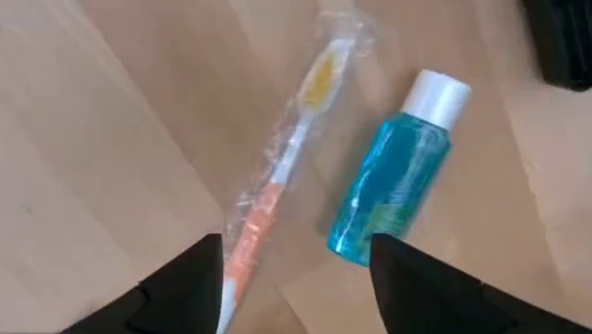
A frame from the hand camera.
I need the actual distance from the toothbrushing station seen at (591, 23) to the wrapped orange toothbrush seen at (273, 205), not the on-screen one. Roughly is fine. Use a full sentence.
The vector from the toothbrushing station seen at (591, 23) to the wrapped orange toothbrush seen at (273, 205) has a length of 16 cm.
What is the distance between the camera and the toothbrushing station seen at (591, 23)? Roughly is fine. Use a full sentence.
From the lens, the toothbrushing station seen at (591, 23) is about 19 cm away.
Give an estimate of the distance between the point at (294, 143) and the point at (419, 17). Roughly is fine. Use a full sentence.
The point at (419, 17) lies at a distance from the point at (294, 143) of about 8 cm.
